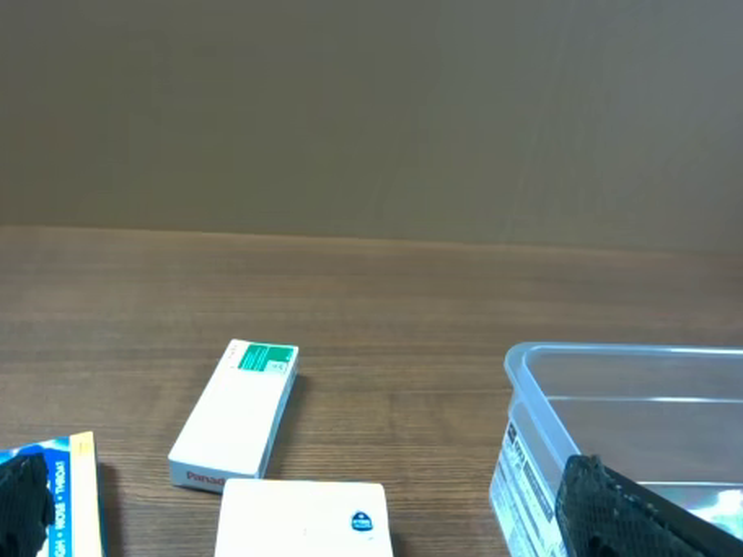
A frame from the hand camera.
(1) Left or right: where is the white box at (225, 442) relative to the jaws?
Solution: left
(2) What forward distance along the gripper's axis separates the fingertips from the white box at (225, 442)?
Solution: about 162 millimeters
(3) Lateral offset direction of the container at (699, 417) relative to the TCP: left or right?
Solution: right
(4) find the forward offset of the container at (699, 417) from the fingertips along the approach axis
Solution: about 166 millimeters
